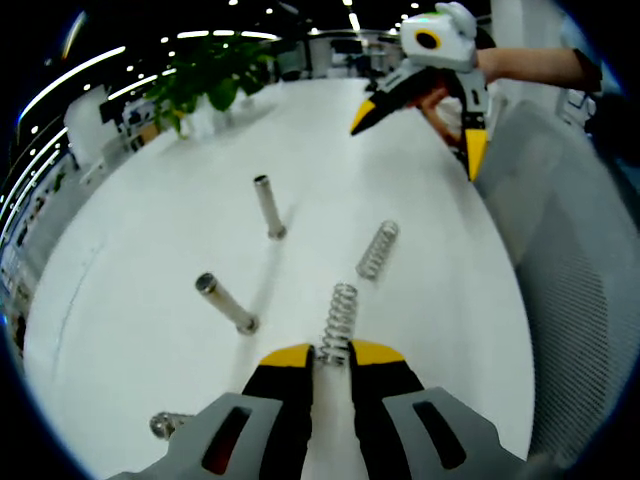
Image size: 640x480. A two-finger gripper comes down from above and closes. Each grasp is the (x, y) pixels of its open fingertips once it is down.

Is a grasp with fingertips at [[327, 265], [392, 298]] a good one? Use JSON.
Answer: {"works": false, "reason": "slips"}

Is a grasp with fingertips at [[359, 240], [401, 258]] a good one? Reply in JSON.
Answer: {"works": true}

